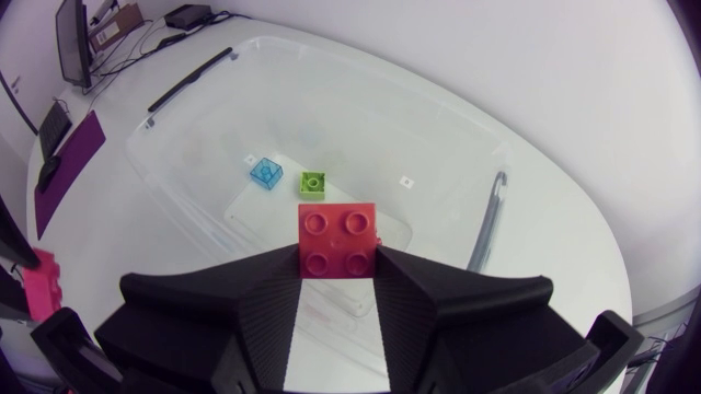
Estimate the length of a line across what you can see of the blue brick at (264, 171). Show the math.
Actual size ≈ 4.0 cm
Endpoints: (255, 164), (278, 181)
Size in pixels = √((278 − 255)² + (181 − 164)²) = 29 px
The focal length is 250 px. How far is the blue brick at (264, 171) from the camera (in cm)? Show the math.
Depth = focal length × actual size ÷ size in pixels = 250 × 4.0 ÷ 29 = 34.5 cm
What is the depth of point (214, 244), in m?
0.121
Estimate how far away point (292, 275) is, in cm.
8.4
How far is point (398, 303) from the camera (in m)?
0.064
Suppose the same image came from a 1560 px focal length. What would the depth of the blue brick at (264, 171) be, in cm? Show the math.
Depth = focal length × actual size ÷ size in pixels = 1560 × 4.0 ÷ 29 = 215.2 cm
